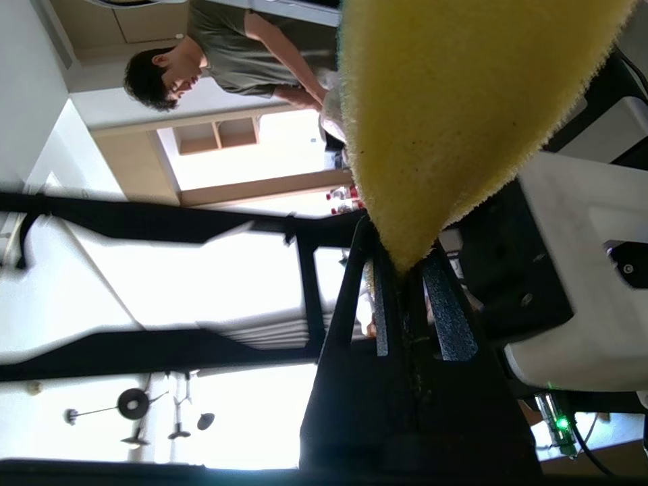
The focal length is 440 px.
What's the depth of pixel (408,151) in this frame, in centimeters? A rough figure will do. 9 centimeters.
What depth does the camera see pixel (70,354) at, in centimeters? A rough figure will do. 18 centimeters.
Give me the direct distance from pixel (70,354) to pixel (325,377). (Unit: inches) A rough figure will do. 6 inches.
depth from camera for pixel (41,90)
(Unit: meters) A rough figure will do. 2.61 meters.
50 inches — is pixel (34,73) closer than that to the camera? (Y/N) N.
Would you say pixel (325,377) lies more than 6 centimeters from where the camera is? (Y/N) Y.
